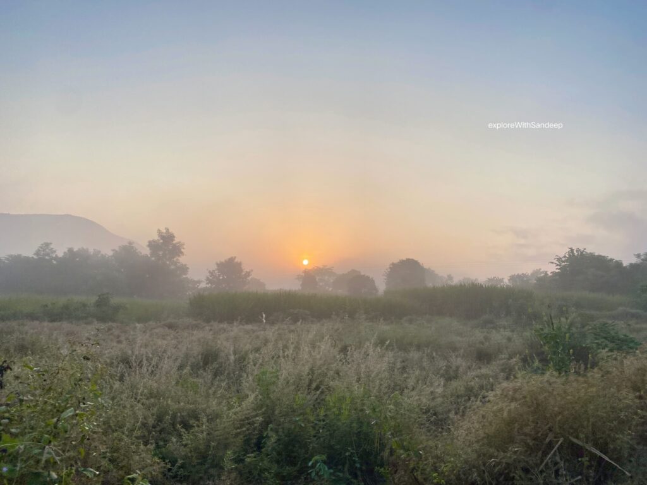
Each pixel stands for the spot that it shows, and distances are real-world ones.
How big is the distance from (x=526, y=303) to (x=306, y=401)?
17889 mm

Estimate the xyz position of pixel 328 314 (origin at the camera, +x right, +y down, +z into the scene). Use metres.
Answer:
(0.24, 3.24, 19.06)

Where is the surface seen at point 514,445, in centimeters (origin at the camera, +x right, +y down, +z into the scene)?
(154, 164, 343)

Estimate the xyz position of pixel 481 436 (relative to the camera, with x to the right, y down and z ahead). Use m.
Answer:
(1.35, 1.66, 3.65)

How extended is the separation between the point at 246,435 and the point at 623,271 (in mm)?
33731

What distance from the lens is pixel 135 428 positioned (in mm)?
4055

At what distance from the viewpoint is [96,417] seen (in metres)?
3.48

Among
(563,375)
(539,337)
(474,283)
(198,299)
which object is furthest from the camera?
(474,283)

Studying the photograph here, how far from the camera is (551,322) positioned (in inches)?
263

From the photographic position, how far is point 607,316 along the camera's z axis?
16.2 m

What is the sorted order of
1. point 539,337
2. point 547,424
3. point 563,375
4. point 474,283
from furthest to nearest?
point 474,283 > point 539,337 > point 563,375 > point 547,424

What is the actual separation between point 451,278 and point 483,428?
6331 cm

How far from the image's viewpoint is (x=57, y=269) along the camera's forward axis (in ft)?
122

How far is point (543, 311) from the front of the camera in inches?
632

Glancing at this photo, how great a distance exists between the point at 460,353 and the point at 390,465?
567 centimetres

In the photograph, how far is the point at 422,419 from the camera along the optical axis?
173 inches

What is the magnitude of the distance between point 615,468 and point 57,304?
1793cm

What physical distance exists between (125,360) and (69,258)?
37528 mm

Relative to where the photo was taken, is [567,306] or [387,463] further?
[567,306]

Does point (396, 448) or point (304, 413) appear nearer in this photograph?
point (396, 448)

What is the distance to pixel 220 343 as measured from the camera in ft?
26.9

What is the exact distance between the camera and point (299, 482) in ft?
12.0

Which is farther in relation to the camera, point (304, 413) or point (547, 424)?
point (304, 413)
